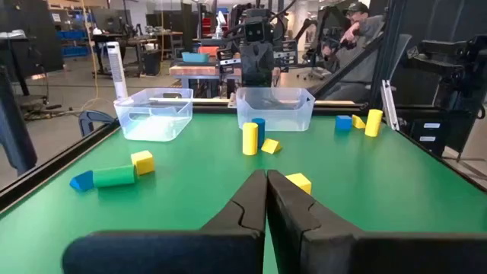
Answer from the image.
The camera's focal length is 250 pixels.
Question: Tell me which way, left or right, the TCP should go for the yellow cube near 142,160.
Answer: left

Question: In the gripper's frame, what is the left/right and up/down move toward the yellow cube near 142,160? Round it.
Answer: left 19 cm; down 13 cm

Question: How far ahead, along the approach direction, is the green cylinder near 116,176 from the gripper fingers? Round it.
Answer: about 26 cm

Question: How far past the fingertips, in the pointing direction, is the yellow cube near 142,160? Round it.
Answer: about 30 cm

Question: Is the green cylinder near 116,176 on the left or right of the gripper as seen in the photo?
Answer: left

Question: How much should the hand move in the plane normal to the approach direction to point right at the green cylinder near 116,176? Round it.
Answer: left 22 cm; down 14 cm

